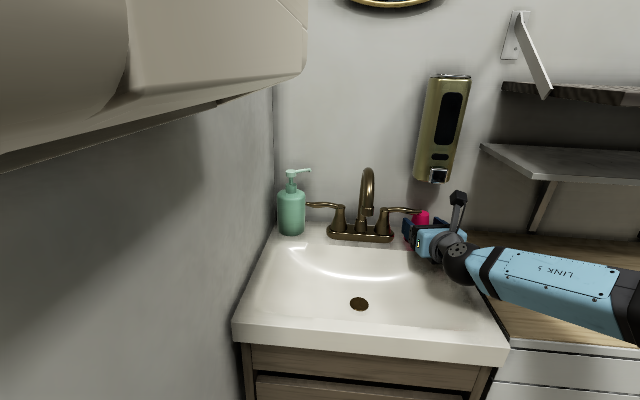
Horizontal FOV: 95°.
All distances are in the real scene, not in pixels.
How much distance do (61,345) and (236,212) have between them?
1.025ft

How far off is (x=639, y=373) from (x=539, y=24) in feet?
2.064

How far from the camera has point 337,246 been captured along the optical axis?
2.250ft

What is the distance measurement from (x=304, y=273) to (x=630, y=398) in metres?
0.601

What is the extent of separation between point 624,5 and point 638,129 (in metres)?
0.256

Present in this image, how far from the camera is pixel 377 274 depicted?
0.678 m

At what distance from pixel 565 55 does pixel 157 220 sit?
780mm

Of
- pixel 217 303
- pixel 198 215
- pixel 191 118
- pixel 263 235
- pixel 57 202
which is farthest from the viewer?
pixel 263 235

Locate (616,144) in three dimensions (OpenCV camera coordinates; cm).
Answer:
(65.4, -12.2, 65.3)

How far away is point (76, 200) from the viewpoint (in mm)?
187

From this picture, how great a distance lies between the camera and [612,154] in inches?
24.30

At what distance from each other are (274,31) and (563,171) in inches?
21.82

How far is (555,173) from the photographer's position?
1.581 ft

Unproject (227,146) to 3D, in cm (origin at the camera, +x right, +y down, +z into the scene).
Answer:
(-13.4, -7.8, 42.9)

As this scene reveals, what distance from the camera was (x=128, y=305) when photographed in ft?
0.793

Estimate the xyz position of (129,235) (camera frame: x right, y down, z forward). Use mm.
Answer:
(-153, 28, 237)

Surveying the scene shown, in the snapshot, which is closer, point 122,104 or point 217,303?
point 122,104

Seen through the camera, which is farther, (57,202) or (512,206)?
(512,206)

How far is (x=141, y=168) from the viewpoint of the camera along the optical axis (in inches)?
9.69

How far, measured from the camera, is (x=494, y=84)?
62.4 centimetres

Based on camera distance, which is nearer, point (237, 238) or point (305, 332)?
point (305, 332)

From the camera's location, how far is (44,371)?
17.3cm

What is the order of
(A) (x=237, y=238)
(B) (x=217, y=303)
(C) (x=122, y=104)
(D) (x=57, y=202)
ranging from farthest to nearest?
(A) (x=237, y=238) > (B) (x=217, y=303) > (D) (x=57, y=202) > (C) (x=122, y=104)
